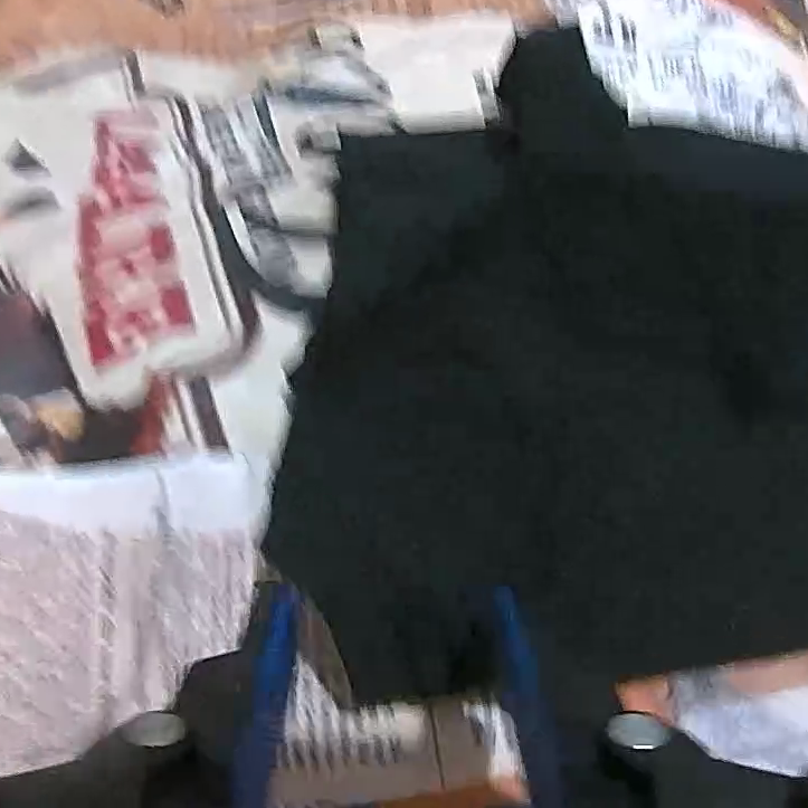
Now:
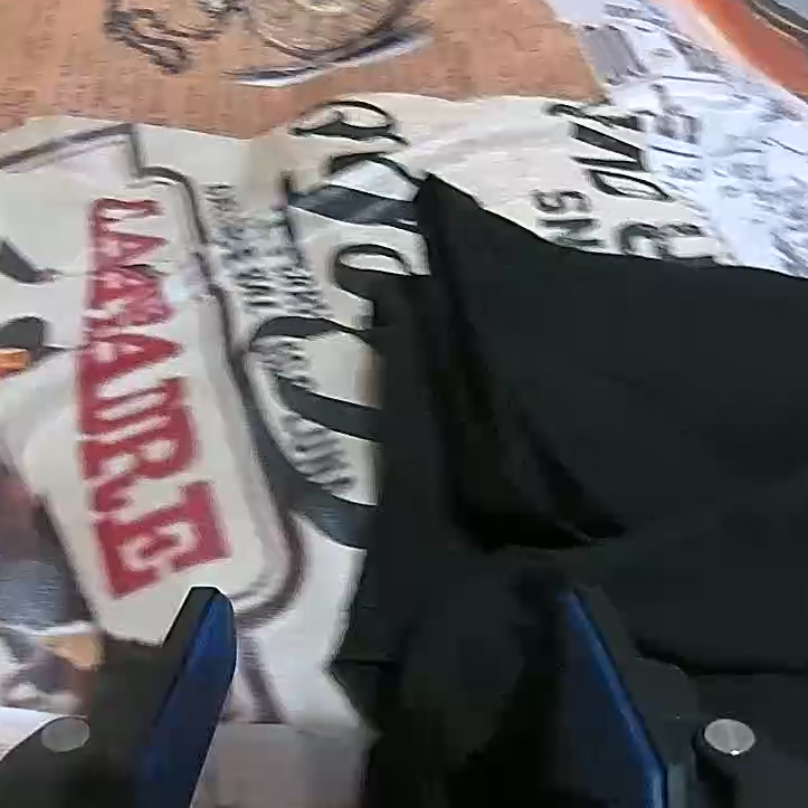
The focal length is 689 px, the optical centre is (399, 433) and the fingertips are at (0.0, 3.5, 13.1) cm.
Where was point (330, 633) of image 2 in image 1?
[275, 385]
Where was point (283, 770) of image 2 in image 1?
[226, 499]
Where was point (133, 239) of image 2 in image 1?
[130, 139]
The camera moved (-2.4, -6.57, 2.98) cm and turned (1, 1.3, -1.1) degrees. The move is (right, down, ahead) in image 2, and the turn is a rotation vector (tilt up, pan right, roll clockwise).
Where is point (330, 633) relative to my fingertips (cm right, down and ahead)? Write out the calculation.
Same point in image 1: (275, 385)
Lens distortion: small
With the camera's turn undone = (275, 385) rotated by (-1, -1.3, 1.1) degrees = (260, 394)
Disparity in y = 394 - 633 = -239 px
Pixels from centre = 394 - 433 = -39 px
Depth = (focal length * move down - pixels from centre * move ahead) / disparity = (689 * (-6.57) - (-39) * 2.98) / (-239) = (-4526.73 - (-116.22)) / (-239) = -4410.51 / (-239) = 18.5 cm
Right of the camera = (x - centre x) * depth / focal length = (330 - 399) * 18.5 / 689 = -1.9 cm
Down from the camera = (y - centre y) * depth / focal length = (633 - 433) * 18.5 / 689 = 5.4 cm
From the fingertips = (right, down, depth) - fingertips = (-1.9, 5.4, 18.5) - (0.0, 3.5, 13.1) = (-1.9, 1.9, 5.4) cm
If I closed now, would that point be between the fingertips? no
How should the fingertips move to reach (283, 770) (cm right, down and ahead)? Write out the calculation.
Same point in image 1: (226, 499)
Lens distortion: too large to triangulate
Depth ~ 16.2 cm
Right of the camera ~ -3.0 cm
Down from the camera ~ 8.8 cm
From the fingertips = (right, down, depth) - fingertips = (-3.0, 8.8, 16.2) - (0.0, 3.5, 13.1) = (-3.0, 5.3, 3.1) cm
If I closed now, would that point be between the fingertips? no
